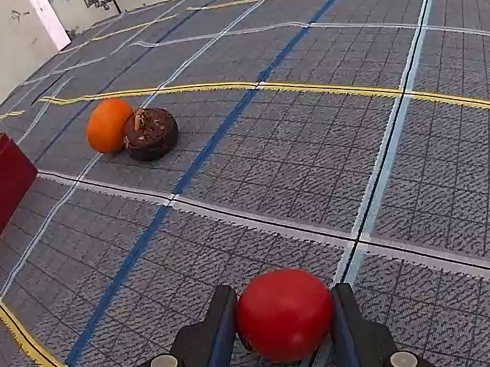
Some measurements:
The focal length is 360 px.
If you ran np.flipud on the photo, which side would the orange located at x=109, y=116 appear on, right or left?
Left.
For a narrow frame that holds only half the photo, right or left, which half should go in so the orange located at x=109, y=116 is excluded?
Right.
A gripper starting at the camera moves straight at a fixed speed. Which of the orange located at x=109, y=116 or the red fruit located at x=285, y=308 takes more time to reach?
The orange.
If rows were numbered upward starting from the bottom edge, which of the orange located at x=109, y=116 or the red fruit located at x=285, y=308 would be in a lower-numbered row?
The red fruit.
